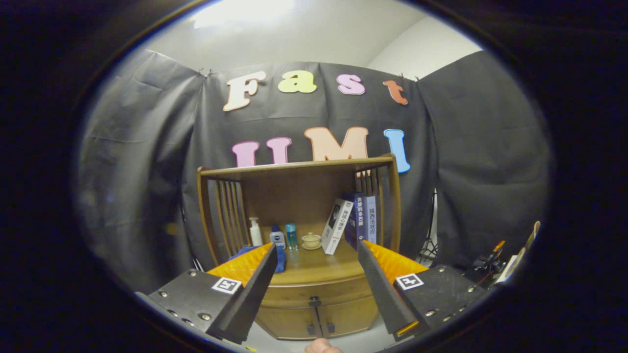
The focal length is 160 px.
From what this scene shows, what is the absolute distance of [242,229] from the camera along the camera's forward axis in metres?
0.610

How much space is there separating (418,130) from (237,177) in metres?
1.163

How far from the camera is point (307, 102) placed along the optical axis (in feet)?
2.629

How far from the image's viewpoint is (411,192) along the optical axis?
0.870 m

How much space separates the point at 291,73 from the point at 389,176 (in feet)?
3.151

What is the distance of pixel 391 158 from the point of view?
0.421 metres

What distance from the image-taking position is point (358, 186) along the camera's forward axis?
0.731 m

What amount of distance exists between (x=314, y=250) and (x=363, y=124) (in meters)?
0.801

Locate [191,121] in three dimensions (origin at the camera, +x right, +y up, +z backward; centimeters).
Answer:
(-71.4, 39.8, -63.2)

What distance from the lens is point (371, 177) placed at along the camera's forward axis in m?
0.576

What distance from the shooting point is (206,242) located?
64.1cm

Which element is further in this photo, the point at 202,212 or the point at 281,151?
the point at 281,151

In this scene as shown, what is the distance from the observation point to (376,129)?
86.2 centimetres

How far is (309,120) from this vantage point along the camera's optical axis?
788mm

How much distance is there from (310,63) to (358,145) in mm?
800

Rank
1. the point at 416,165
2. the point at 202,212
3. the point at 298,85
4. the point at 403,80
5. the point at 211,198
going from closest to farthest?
the point at 202,212 → the point at 211,198 → the point at 298,85 → the point at 416,165 → the point at 403,80

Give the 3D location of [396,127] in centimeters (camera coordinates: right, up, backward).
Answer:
(51.8, 41.7, -89.9)

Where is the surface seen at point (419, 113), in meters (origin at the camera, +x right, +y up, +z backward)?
(0.799, 0.620, -0.960)

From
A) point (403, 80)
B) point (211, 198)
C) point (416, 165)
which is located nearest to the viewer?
point (211, 198)

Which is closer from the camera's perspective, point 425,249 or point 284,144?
point 284,144

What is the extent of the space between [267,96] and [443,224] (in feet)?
5.159

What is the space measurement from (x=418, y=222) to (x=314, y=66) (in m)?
1.448
